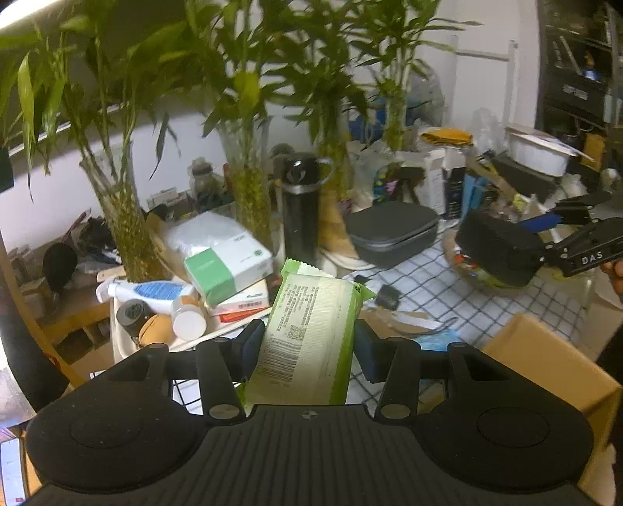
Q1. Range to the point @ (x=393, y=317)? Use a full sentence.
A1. The camera is separated from the point @ (x=393, y=317) by 45.6 centimeters.

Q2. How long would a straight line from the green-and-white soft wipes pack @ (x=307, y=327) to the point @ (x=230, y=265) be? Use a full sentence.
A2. The distance from the green-and-white soft wipes pack @ (x=307, y=327) to the point @ (x=230, y=265) is 34.6 centimeters.

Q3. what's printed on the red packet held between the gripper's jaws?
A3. the packet in the jaws is actually green and white, and it has a barcode and small text on it.

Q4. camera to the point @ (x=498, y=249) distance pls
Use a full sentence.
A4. The depth of the point @ (x=498, y=249) is 24.6 centimeters.

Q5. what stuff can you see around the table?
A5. leafy plants in glass vases, a black tumbler, a dark grey case, small boxes, bottles, a cardboard box

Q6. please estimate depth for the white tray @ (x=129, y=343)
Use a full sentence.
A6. The z-distance from the camera to the white tray @ (x=129, y=343) is 40.6 centimeters.

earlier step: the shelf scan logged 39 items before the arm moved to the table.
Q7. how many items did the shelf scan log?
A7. it logged 39 items.

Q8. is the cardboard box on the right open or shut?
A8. open

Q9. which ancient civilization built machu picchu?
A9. the inca

